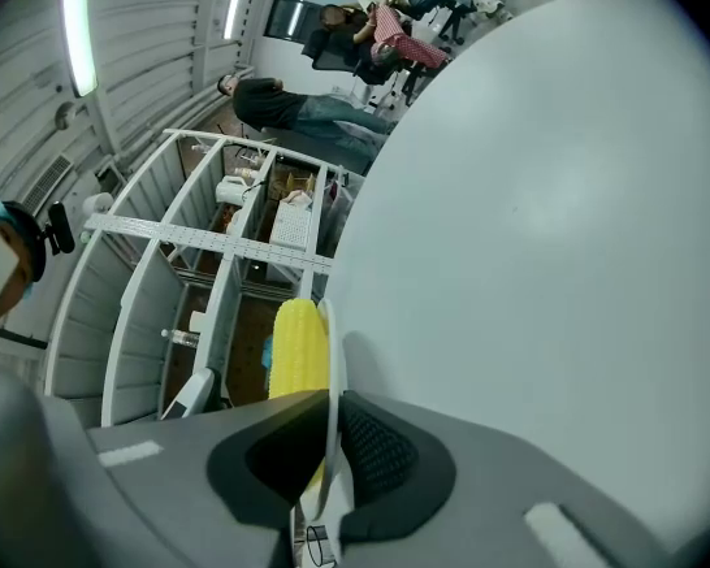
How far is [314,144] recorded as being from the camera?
179.0 cm

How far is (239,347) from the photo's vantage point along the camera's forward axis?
120.4 centimetres

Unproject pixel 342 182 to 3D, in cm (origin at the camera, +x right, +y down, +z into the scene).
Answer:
(-7.8, -71.4, 130.0)

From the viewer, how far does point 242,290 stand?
1286 millimetres

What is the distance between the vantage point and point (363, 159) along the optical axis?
2.016 m

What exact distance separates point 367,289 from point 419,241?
0.075 metres

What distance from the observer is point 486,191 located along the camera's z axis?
87mm

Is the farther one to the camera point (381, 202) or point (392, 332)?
point (381, 202)

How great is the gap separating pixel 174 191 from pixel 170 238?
1008 mm

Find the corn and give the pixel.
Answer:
[298,347]

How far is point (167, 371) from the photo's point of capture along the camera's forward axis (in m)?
0.880

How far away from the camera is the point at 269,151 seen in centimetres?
122.4

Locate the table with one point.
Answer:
[545,252]

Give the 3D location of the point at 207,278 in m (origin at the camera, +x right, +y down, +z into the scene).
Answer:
(-1.071, -0.051, 1.207)

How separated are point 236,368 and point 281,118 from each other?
203.7cm

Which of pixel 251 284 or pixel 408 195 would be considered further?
pixel 251 284

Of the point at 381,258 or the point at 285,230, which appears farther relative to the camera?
the point at 285,230

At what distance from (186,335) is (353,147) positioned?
6.446 ft

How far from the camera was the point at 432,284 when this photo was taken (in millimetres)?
114
